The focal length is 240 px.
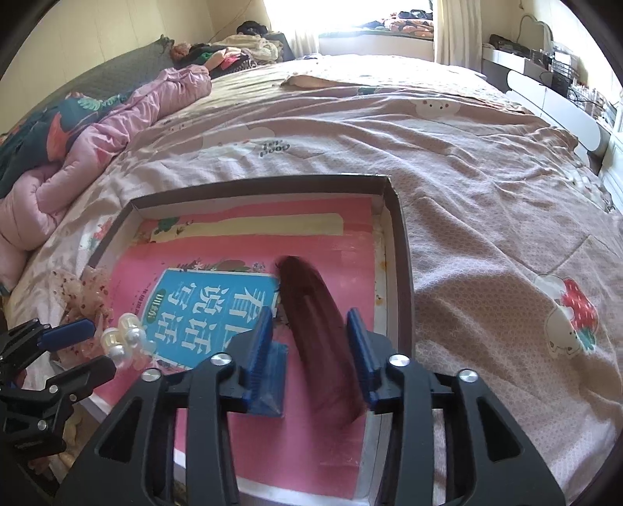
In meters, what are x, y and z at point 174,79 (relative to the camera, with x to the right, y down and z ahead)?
(-0.610, -0.797, 0.731)

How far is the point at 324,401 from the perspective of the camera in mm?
118

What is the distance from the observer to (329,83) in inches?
19.99

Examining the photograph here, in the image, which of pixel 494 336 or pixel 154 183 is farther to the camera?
pixel 154 183

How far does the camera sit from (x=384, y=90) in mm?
404

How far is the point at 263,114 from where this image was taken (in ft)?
1.327

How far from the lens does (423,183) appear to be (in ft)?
0.644

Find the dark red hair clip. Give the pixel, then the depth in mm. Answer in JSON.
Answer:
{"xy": [315, 323], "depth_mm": 143}

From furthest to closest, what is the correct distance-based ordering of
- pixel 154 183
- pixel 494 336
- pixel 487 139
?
pixel 154 183, pixel 487 139, pixel 494 336

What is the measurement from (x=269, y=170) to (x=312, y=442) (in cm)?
27.5

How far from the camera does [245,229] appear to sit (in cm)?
21.4

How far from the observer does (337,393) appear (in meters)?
0.117

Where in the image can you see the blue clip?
(271, 383)

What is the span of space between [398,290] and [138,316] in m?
0.213

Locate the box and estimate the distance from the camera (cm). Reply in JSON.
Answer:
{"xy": [401, 249], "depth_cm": 13.9}

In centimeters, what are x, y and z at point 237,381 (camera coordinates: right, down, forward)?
(-2.4, 4.3, 7.1)

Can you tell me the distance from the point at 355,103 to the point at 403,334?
0.410 m

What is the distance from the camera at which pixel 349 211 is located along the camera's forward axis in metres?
0.201

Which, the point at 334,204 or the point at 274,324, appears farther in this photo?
the point at 334,204

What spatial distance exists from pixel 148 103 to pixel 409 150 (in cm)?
99.5
